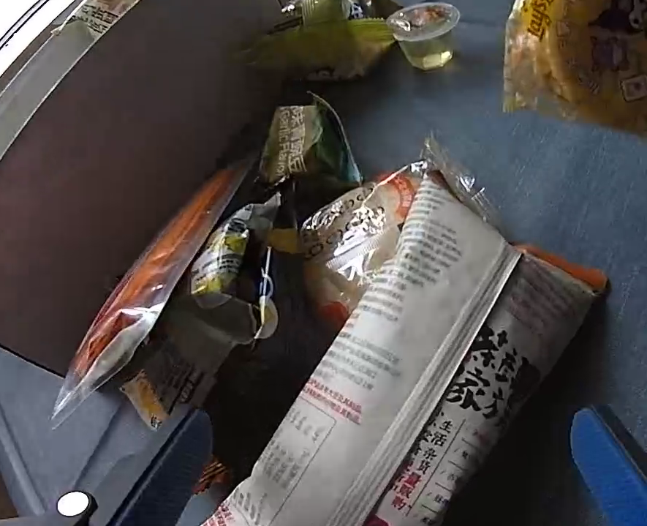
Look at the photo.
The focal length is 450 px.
From this vantage point, how far off is the white snack pack near x=403, y=416, in cm? Not visible? Then just say "NOT_FOUND".

11.7 cm

What's the camera's distance to pixel x=569, y=51, in cm?

12.6 cm

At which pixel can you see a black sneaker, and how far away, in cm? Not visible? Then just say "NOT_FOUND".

NOT_FOUND

How far into the scene is pixel x=150, y=398, counting from the camera, in cm?

19.5 cm

